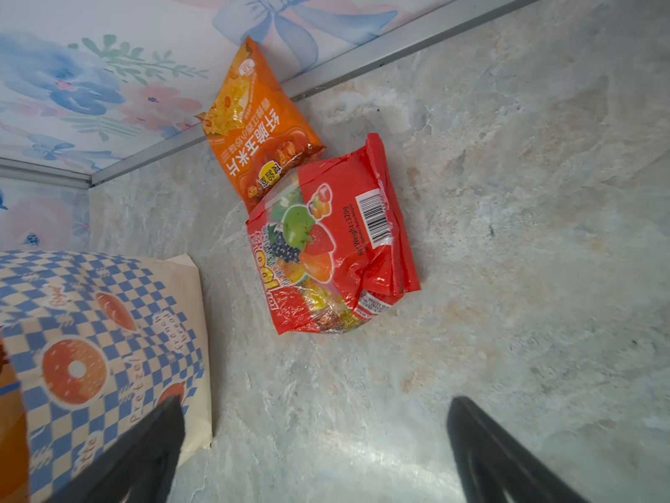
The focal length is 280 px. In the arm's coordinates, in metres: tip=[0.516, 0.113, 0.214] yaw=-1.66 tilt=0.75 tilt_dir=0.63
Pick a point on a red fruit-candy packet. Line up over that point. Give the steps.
Red fruit-candy packet: pixel (331, 248)
Where the gripper would land: (431, 328)
Gap right in the image: about -0.070 m
Gap up in the image: about 0.065 m
Image right, in the arm's axes = (cos(yaw), sin(yaw)) = (cos(-1.66), sin(-1.66)) = (-0.089, -0.996)
Image up, in the arm's axes = (-sin(yaw), cos(yaw)) = (0.996, -0.089)
Move = gap right * image right + gap up * image up = -0.070 * (-0.089, -0.996) + 0.065 * (0.996, -0.089) = (0.071, 0.064) m
New position = tip + move = (0.516, 0.113) + (0.071, 0.064) = (0.587, 0.177) m
Distance to move = sqrt(0.071^2 + 0.064^2) = 0.096 m
Lined up before the move (within 0.02 m)? 0.096 >= 0.02, so no
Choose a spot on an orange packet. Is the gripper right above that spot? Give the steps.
Orange packet: pixel (261, 137)
Where the gripper would land: (431, 328)
Gap right in the image: about -0.161 m
Gap up in the image: about 0.182 m
Image right, in the arm's axes = (cos(yaw), sin(yaw)) = (cos(-1.66), sin(-1.66)) = (-0.089, -0.996)
Image up, in the arm's axes = (-sin(yaw), cos(yaw)) = (0.996, -0.089)
Move = gap right * image right + gap up * image up = -0.161 * (-0.089, -0.996) + 0.182 * (0.996, -0.089) = (0.196, 0.144) m
New position = tip + move = (0.516, 0.113) + (0.196, 0.144) = (0.712, 0.257) m
Distance to move = sqrt(0.196^2 + 0.144^2) = 0.243 m
Lined up (within 0.02 m)? 0.243 >= 0.02, so no
